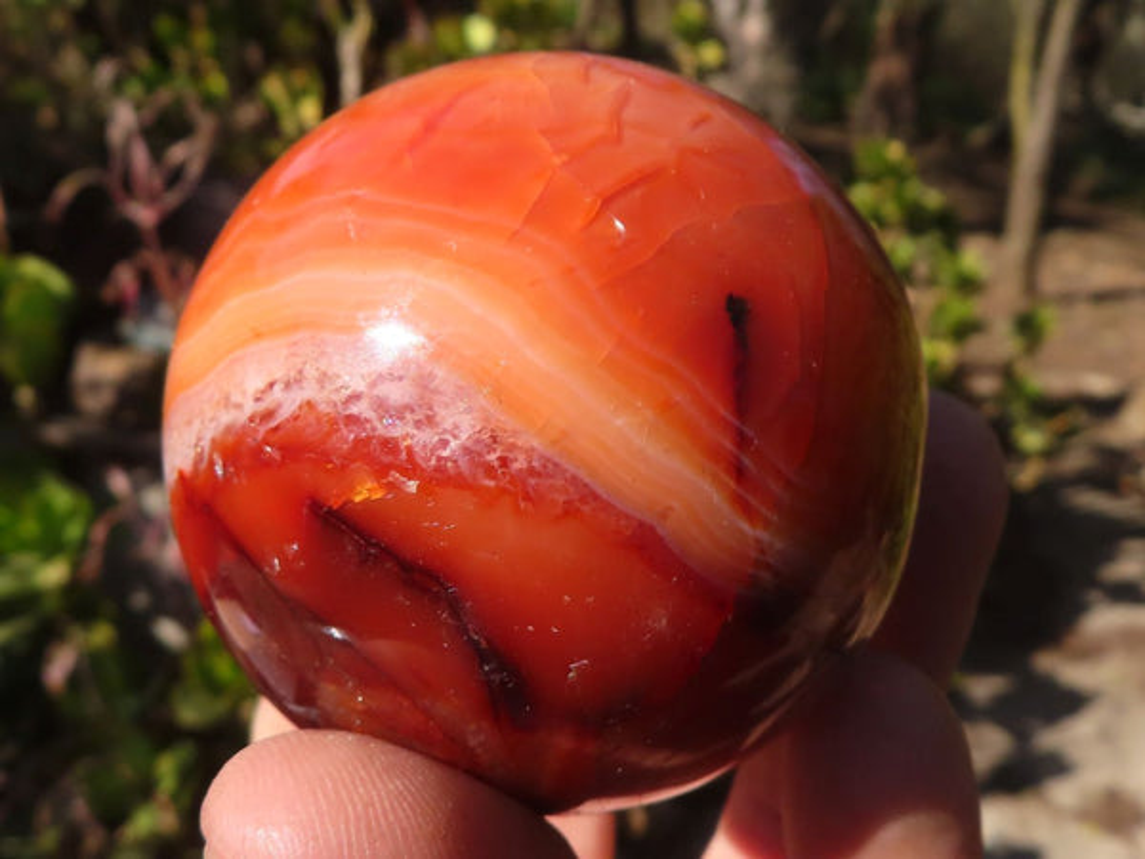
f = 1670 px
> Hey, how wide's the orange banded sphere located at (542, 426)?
around 5.7 centimeters
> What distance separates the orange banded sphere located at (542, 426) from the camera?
around 12.2 centimeters
